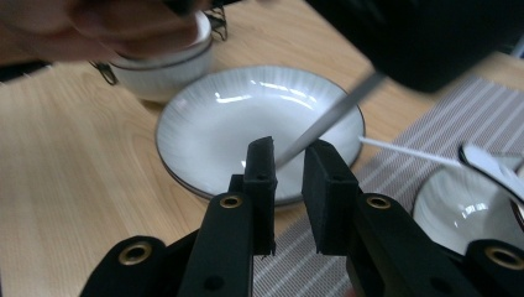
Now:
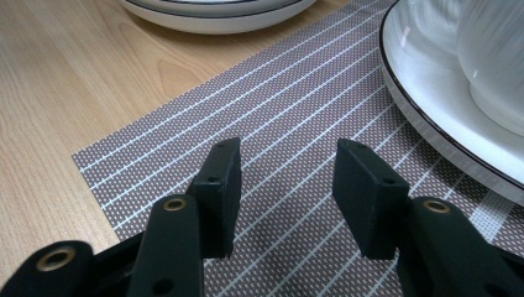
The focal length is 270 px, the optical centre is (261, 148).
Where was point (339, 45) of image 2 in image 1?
hidden
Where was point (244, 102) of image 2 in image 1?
[287, 285]
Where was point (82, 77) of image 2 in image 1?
hidden
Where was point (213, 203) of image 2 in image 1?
on the gripper
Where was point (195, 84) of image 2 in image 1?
hidden
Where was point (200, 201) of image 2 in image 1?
on the gripper
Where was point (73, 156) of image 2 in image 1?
out of view
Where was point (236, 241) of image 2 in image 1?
out of view
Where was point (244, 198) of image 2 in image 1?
out of view
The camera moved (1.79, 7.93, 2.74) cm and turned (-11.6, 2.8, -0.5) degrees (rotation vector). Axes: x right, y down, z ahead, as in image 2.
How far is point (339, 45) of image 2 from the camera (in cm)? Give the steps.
In image 1: hidden, so can't triangulate
Depth by eye ≈ 19.2 cm
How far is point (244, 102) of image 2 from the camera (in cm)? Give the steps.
In image 1: (287, 285)
Lens distortion: small
Without the rotation = (287, 285) rotated by (11.6, -2.8, 0.5) degrees = (271, 222)
Parallax in y = 222 − 102 = 120 px
Pixels from centre = 222 − 148 = 74 px
Depth = (focal length × move down − pixels from centre × move ahead) ÷ parallax = (270 × 7.93 − 74 × 2.74) ÷ 120 = (2141.1 − 202.76) ÷ 120 = 1938.34 ÷ 120 = 16.2 cm
